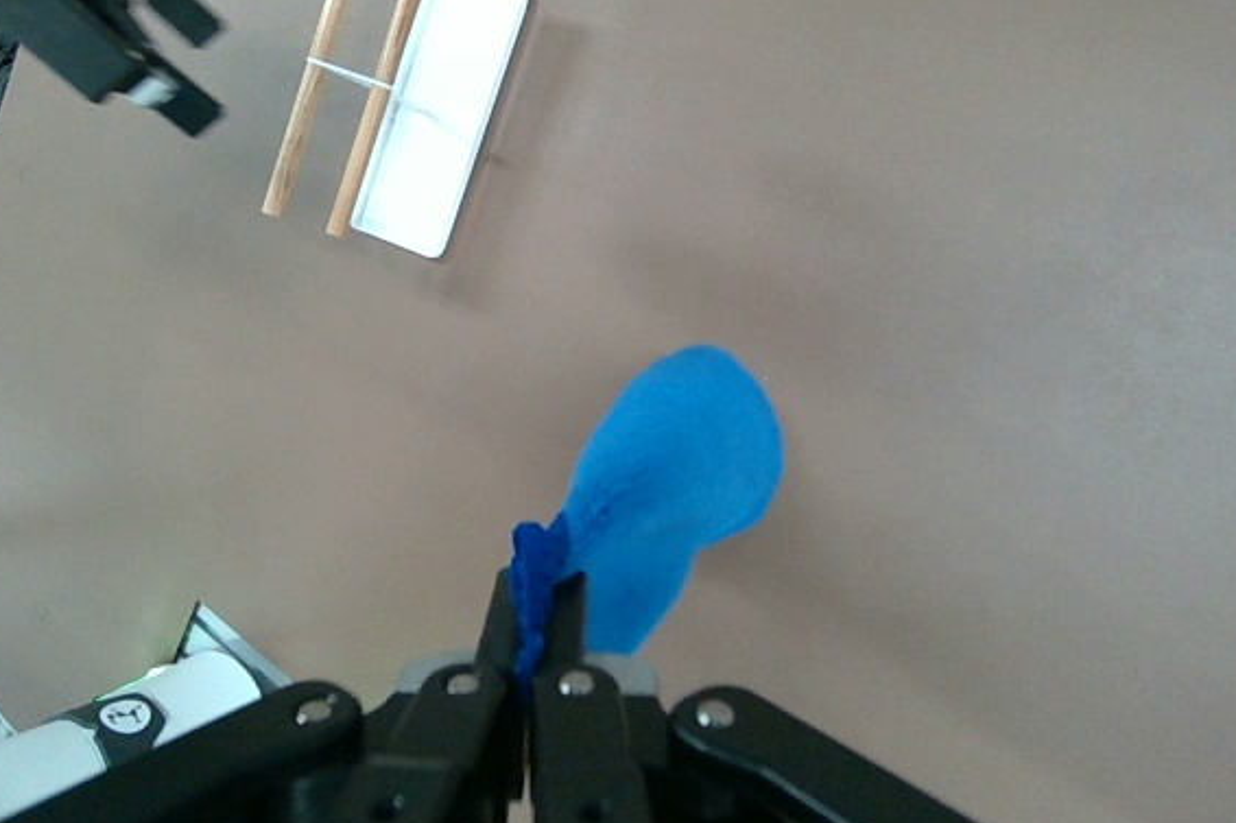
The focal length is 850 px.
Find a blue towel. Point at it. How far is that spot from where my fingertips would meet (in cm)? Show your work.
Where the fingertips would meet: pixel (546, 621), depth ~ 16.4 cm
Blue towel: pixel (675, 472), depth ~ 19.3 cm
Forward = object depth - fingertip depth = 19.3 - 16.4 = 2.9 cm
Right of the fingertips ~ 2.8 cm
Down from the fingertips ~ -2.3 cm
Straight-line distance = sqrt(forward**2 + right**2 + down**2) = sqrt(2.9**2 + 2.8**2 + (-2.3)**2) = 4.6 cm
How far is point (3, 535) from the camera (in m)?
0.947
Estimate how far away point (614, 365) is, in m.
0.641
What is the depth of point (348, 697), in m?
0.112
